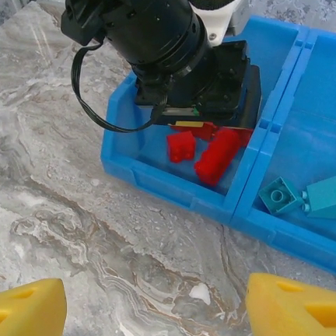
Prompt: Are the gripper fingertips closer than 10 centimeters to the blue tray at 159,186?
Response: No

